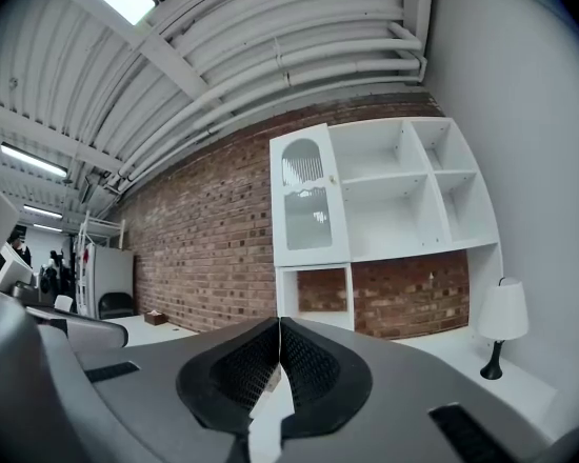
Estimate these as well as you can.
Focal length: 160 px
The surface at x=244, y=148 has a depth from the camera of 126cm.
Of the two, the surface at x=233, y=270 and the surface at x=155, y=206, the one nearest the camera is the surface at x=233, y=270.
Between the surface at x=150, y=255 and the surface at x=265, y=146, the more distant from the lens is the surface at x=150, y=255.
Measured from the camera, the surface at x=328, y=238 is 59cm away.
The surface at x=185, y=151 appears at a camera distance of 149cm.
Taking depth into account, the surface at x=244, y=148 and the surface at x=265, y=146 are 21cm apart.
